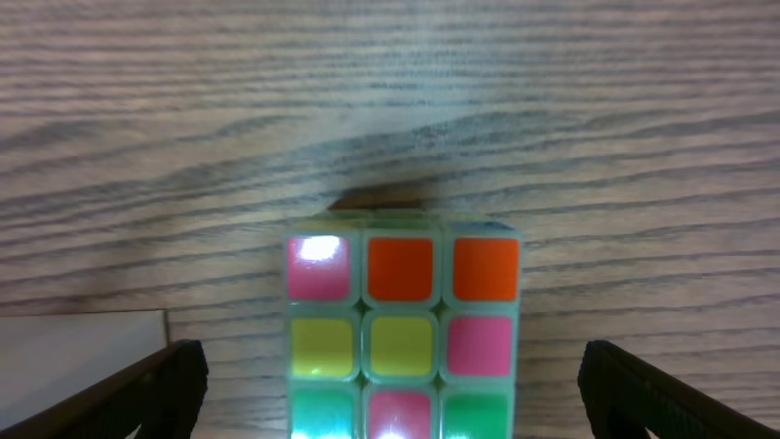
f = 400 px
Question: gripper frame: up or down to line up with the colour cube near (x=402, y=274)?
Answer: Up

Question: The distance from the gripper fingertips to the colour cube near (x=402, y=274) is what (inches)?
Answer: Approx. 0.9 in

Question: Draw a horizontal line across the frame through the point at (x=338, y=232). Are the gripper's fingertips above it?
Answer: No

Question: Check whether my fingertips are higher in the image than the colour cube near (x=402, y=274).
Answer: No

